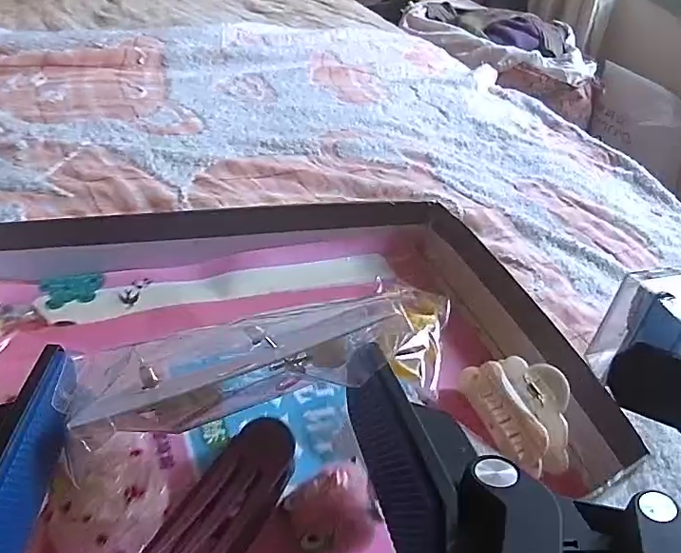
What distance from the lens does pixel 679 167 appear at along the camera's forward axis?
154.6cm

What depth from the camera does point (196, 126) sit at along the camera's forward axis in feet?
1.580

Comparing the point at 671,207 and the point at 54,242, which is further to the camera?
the point at 671,207

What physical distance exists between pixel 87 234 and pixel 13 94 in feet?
0.844

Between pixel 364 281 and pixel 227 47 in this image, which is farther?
pixel 227 47

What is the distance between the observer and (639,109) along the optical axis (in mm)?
1519

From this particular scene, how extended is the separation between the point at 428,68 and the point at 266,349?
70.4cm

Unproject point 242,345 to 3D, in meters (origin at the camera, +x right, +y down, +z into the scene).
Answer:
(-0.021, 0.015, 0.128)

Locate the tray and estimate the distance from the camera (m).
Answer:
(533,314), 0.332 m

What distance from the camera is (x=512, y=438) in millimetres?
267

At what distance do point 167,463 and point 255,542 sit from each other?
50 millimetres

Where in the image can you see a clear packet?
(226,372)

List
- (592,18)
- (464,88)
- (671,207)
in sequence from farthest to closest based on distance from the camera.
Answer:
(592,18), (464,88), (671,207)

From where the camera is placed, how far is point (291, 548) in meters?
0.218

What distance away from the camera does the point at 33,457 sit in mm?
85

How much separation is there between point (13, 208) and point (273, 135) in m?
0.239

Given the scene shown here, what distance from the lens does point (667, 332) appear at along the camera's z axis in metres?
0.137

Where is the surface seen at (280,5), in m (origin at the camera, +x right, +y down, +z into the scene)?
(-0.085, -0.438, 0.880)

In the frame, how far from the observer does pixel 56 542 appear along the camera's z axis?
167mm
